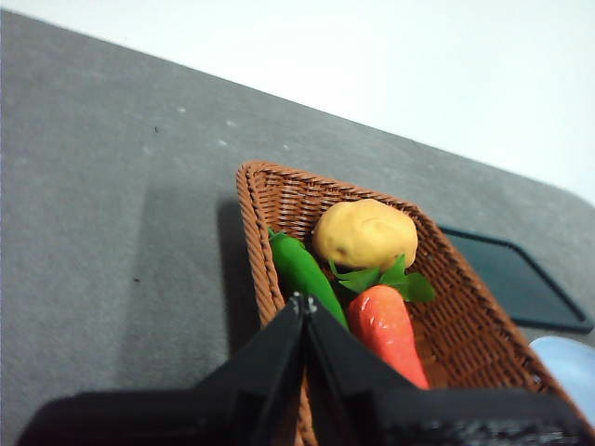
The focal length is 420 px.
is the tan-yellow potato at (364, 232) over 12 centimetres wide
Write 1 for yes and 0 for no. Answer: 0
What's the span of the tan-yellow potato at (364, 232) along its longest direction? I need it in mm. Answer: 89 millimetres
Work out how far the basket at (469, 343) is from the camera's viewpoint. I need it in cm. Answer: 31.4 centimetres
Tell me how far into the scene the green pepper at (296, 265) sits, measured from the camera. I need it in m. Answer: 0.300 metres
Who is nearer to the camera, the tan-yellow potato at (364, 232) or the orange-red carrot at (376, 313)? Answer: the orange-red carrot
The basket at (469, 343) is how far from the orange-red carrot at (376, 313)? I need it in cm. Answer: 8.6 centimetres
